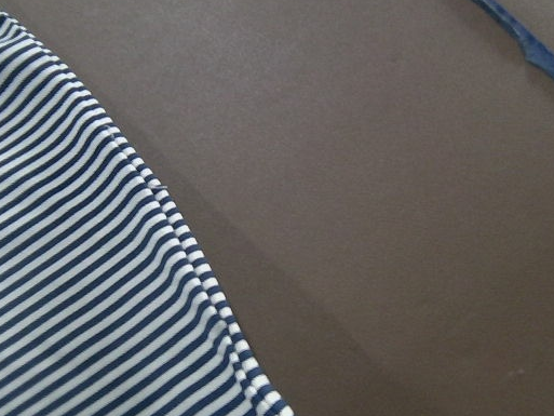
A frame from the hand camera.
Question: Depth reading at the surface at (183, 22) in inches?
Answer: Close to 9.0 inches.

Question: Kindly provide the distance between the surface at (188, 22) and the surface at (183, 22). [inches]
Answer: About 0.1 inches apart.

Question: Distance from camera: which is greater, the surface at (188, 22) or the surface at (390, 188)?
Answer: The surface at (188, 22), it's more distant.

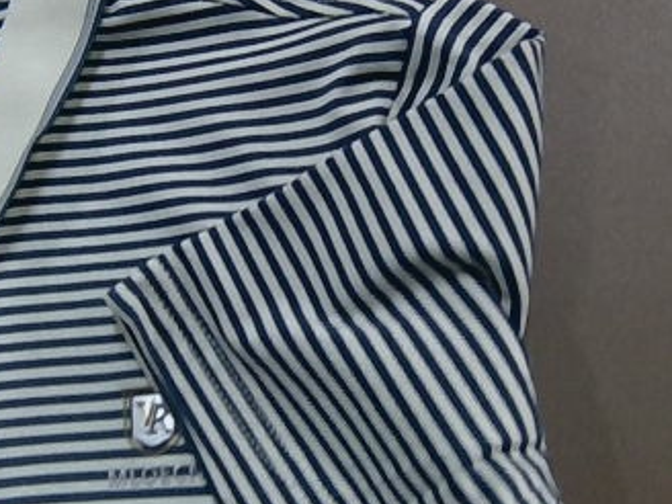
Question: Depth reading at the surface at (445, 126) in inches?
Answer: Close to 11.0 inches.

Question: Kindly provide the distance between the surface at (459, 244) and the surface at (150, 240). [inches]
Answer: About 4.1 inches apart.

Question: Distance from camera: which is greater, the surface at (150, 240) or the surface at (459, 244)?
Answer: The surface at (150, 240), it's more distant.

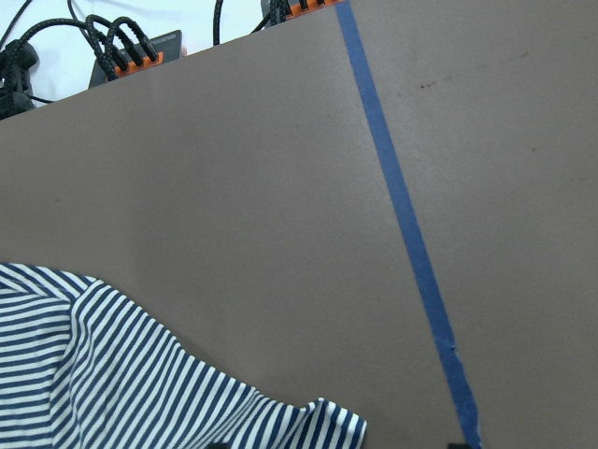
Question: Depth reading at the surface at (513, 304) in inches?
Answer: Close to 8.7 inches.

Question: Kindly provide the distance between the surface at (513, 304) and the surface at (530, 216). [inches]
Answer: About 1.9 inches apart.

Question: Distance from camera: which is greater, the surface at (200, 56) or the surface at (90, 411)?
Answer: The surface at (200, 56), it's more distant.

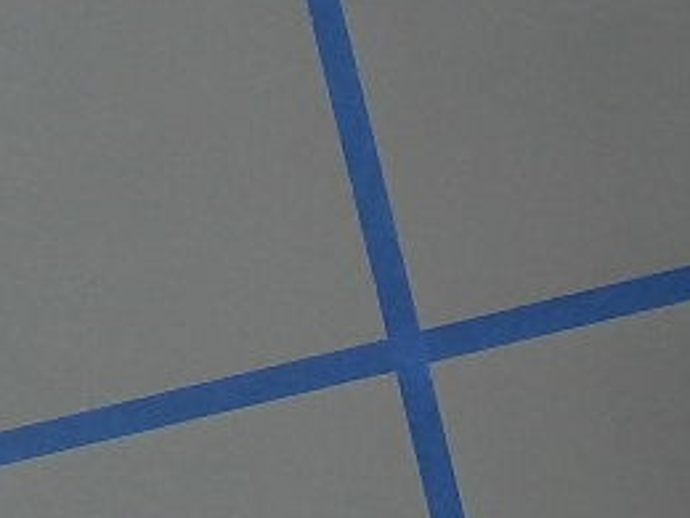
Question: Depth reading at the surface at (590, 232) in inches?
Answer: Close to 14.3 inches.

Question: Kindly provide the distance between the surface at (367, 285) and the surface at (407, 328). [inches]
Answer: About 0.7 inches apart.

